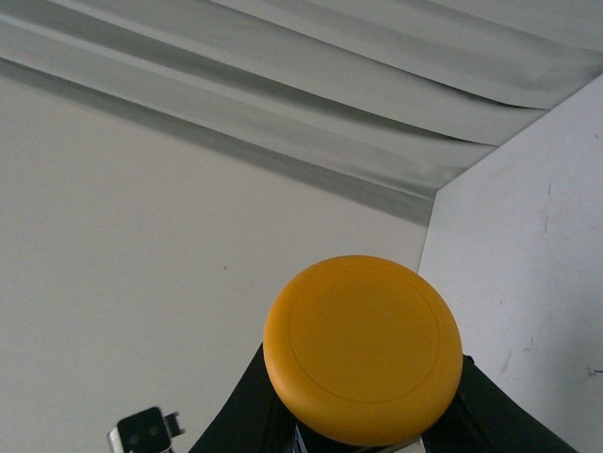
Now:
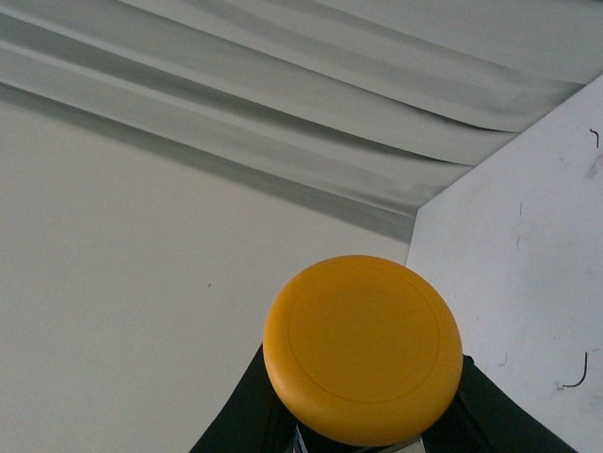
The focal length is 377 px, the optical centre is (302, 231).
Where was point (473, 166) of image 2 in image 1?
[497, 146]
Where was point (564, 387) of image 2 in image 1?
[596, 372]
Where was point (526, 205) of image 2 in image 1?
[555, 185]
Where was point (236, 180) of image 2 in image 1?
[251, 162]
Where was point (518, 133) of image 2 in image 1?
[548, 110]
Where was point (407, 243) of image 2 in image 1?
[425, 227]
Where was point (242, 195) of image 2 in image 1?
[257, 178]
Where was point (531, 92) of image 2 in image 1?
[565, 64]
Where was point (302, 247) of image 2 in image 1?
[318, 230]
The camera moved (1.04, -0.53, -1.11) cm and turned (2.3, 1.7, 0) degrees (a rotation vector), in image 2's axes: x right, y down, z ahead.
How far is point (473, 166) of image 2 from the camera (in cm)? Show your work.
Match in image 1: (497, 146)
Lens distortion: small
With the camera's turn undone = (497, 146) rotated by (-2.3, -1.7, 0) degrees = (482, 163)
Shift in x = 482 - 473 = 9 px, too small to triangulate
Depth by eye ≈ 68.3 cm
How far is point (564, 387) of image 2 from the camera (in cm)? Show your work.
Match in image 1: (596, 372)
Lens distortion: small
With the camera's turn undone = (596, 372) rotated by (-2.3, -1.7, 0) degrees = (583, 386)
Shift in x = 583 - 564 = 19 px
Pixels from centre = 583 - 302 = 281 px
Depth = (focal length × move right - pixels from centre × move ahead) / shift = (377 × 1.04 - 281 × (-1.11)) / 19 = (392.08 - (-311.91)) / 19 = 703.99 / 19 = 37.1 cm
